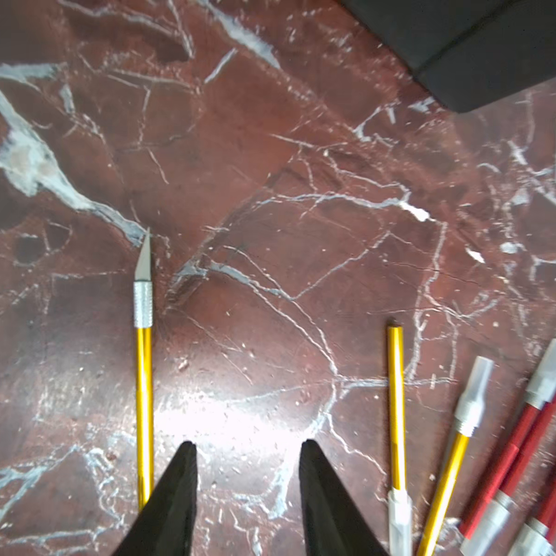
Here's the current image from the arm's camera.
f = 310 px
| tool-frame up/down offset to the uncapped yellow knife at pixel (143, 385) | down: 0.02 m |
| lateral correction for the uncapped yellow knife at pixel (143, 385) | left |
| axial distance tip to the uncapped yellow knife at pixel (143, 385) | 0.05 m |
